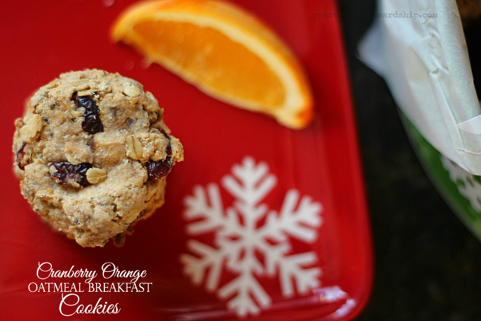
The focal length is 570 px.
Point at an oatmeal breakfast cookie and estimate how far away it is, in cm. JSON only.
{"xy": [94, 155], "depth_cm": 20.2}
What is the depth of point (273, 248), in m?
0.255
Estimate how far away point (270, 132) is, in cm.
26.4
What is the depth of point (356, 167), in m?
0.259
